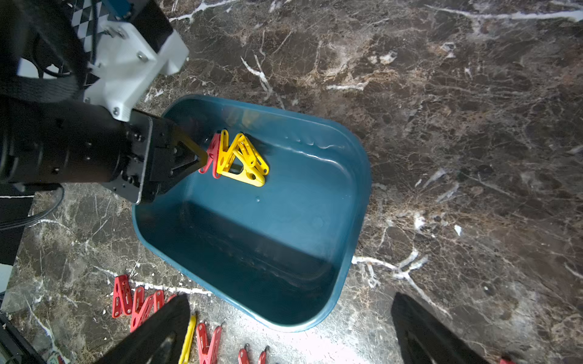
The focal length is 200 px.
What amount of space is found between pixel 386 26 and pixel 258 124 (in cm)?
17.7

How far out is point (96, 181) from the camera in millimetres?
154

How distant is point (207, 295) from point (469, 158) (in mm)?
321

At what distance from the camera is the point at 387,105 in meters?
0.218

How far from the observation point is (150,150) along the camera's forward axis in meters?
0.156

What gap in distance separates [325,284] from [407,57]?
23.7 centimetres

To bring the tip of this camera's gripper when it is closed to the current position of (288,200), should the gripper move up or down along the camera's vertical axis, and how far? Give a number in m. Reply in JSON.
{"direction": "up", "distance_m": 0.036}

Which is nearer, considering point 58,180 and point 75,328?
point 58,180

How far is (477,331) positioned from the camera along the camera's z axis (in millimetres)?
171

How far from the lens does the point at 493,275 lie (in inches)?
6.77

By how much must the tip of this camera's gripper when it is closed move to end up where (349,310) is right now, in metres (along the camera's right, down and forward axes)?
(0.061, 0.065, 0.111)

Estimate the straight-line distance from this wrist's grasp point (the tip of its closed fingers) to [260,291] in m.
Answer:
0.119

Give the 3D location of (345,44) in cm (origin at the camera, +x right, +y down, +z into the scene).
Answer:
(6.8, -15.8, 24.2)

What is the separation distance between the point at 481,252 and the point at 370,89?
0.179m

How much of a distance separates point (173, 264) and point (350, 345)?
19.0 cm

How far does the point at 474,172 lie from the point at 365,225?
106 mm

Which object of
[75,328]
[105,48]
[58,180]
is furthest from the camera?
[75,328]

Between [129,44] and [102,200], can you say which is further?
[102,200]

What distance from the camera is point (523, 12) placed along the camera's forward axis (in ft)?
0.615

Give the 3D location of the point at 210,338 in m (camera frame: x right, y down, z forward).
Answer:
(-0.097, 0.176, 0.255)

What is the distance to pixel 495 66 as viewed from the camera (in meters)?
0.190

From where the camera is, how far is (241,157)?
0.253 metres

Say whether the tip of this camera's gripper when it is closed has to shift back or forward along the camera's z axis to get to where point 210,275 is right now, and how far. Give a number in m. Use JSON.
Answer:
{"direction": "forward", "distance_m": 0.106}

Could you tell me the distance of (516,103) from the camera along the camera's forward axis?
181 millimetres

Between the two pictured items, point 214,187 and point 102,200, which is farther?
point 102,200

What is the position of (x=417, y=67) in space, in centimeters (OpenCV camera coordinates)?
(13.5, -11.6, 21.3)

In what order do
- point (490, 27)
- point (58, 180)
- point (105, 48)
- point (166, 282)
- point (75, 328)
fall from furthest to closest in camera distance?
1. point (75, 328)
2. point (166, 282)
3. point (490, 27)
4. point (105, 48)
5. point (58, 180)
